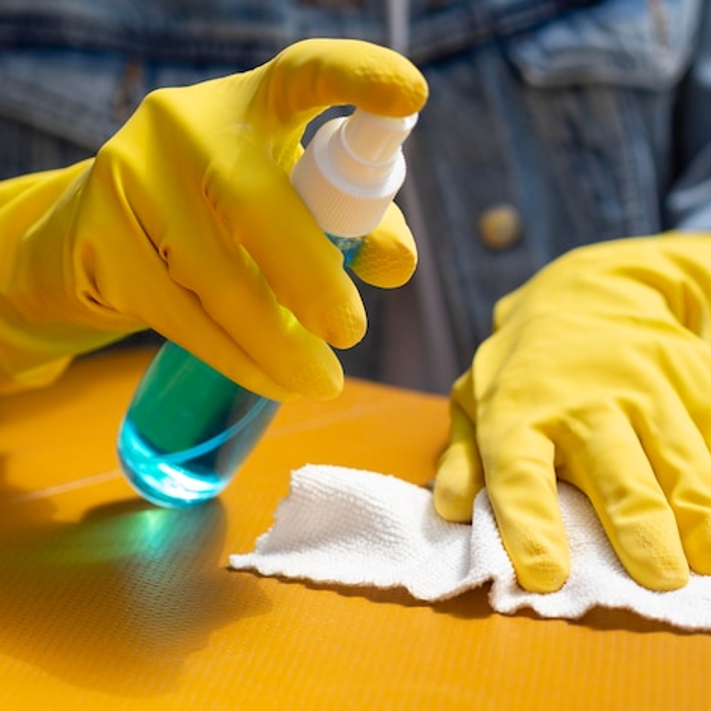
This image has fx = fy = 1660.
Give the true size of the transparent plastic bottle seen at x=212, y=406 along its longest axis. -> Roughly 19.2 cm
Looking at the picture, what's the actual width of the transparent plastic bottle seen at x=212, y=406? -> Roughly 5.2 cm
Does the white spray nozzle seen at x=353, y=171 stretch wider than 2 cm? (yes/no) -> Yes
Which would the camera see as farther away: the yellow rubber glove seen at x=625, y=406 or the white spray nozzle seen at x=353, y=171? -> The yellow rubber glove
